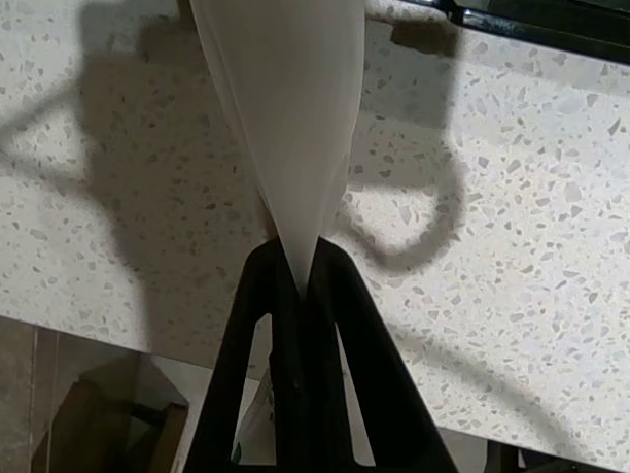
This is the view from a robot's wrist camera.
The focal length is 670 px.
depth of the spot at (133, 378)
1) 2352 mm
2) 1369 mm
2
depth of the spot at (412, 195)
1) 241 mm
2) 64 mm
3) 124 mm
1
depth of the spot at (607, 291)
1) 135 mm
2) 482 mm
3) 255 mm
3
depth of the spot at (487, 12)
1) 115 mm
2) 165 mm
2
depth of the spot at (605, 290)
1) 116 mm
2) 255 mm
2
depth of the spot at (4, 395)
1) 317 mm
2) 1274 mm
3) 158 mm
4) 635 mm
4
